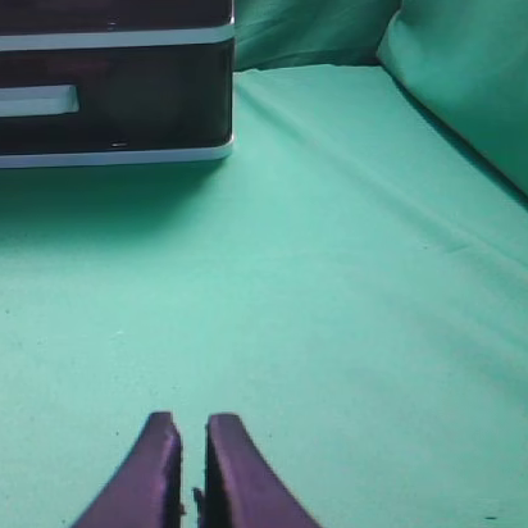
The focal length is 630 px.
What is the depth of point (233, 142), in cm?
50.8
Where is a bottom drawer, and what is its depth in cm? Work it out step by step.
Position in the image: (12, 107)
Edges: (14, 52), (19, 165)
Size in the image = √((19 − 14)² + (165 − 52)²) = 113 px
Physical size ≈ 8.3 cm
Depth = focal length × physical size / size in the image = 630 × 8.3 / 113 = 46.3 cm
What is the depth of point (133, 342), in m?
0.33
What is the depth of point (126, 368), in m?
0.31
